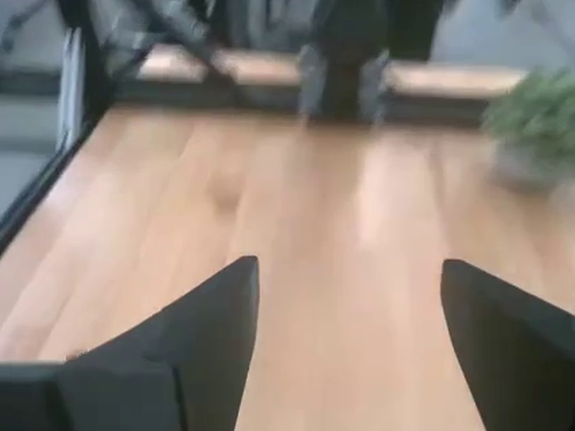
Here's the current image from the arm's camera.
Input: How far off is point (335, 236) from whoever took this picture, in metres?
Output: About 0.492 metres.
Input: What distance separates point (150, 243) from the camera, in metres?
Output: Roughly 0.488 metres from the viewpoint.
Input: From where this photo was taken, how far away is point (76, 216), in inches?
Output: I'd say 20.5 inches.
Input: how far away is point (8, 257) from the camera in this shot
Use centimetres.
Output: Point (8, 257) sits about 47.6 centimetres away.
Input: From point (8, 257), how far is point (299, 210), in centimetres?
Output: About 31.5 centimetres apart.
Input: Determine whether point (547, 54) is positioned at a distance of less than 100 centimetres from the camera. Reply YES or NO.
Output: NO
